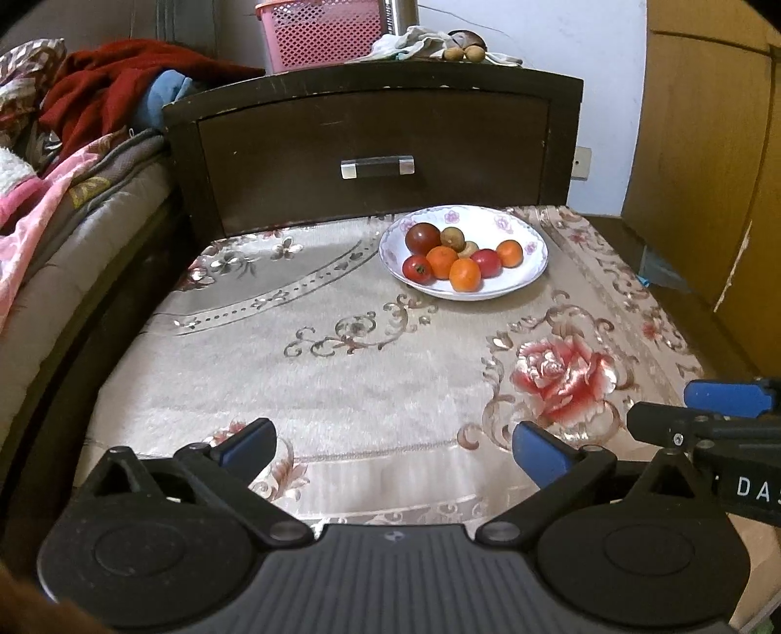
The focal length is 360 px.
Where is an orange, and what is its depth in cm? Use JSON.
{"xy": [464, 271], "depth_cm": 33.3}
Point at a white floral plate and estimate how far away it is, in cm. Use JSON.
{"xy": [483, 225], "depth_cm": 42.0}
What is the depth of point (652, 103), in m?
0.598
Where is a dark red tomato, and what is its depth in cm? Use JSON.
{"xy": [421, 238], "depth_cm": 37.0}
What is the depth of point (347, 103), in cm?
35.8
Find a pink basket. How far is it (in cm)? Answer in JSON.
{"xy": [305, 31], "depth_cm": 42.5}
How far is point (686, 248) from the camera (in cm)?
62.2
